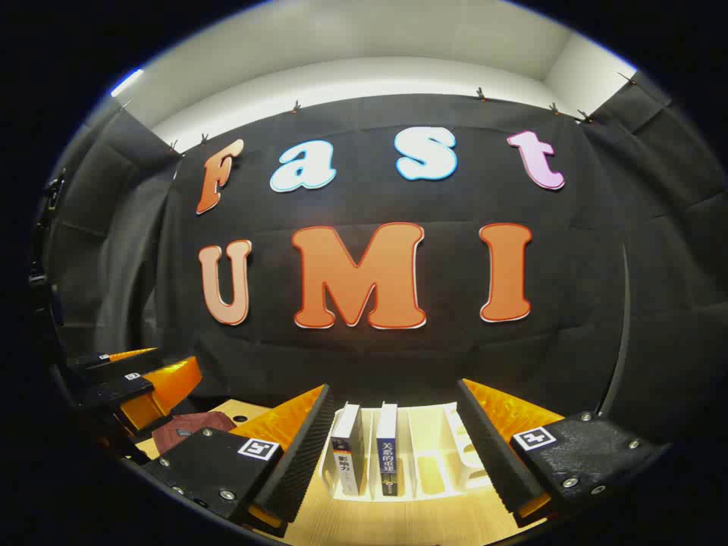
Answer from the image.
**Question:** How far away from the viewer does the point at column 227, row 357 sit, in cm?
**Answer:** 69.9

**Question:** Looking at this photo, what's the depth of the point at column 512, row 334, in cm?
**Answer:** 55.6

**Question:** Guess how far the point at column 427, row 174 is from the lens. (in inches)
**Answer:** 23.7

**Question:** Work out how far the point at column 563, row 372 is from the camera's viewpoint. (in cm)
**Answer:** 53.5

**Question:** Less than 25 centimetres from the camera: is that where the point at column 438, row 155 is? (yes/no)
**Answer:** No

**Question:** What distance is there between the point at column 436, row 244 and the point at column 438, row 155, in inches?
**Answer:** 12.2

